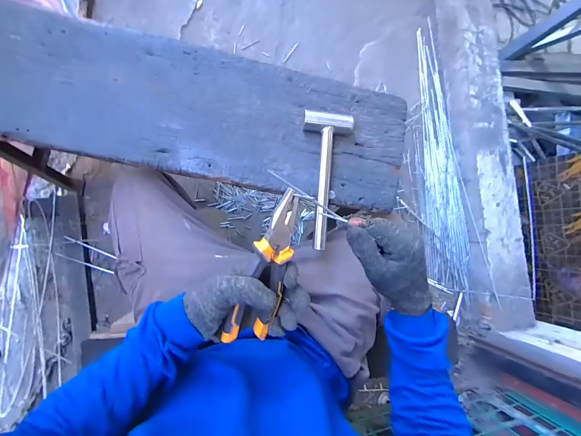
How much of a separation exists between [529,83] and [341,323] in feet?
4.771

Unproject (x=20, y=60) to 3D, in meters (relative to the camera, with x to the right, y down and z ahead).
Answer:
(-0.469, -0.273, 0.499)

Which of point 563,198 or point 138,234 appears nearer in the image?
point 138,234

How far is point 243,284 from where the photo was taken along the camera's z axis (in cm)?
31.3

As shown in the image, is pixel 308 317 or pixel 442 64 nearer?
pixel 308 317

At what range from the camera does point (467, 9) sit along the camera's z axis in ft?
3.298

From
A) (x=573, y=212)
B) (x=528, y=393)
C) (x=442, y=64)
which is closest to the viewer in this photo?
(x=528, y=393)

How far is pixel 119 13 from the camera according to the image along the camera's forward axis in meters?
0.916

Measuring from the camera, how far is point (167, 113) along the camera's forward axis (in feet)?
1.727

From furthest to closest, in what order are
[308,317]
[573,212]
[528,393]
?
[573,212] > [528,393] > [308,317]

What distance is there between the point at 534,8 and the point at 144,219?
2198mm

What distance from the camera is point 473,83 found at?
995 millimetres

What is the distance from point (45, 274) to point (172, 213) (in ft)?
1.824

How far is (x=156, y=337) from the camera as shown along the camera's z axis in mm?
329

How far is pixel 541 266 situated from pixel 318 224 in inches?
38.03

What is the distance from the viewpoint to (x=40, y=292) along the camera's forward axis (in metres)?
0.802

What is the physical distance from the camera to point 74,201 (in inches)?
33.09

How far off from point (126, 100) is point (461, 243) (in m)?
1.066

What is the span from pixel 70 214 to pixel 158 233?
0.497 meters

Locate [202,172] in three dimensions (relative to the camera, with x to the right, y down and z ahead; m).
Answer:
(-0.161, -0.084, 0.527)

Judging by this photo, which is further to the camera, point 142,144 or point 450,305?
point 450,305

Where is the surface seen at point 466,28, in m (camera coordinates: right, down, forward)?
(0.620, -0.665, 1.009)

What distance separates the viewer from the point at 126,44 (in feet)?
1.737
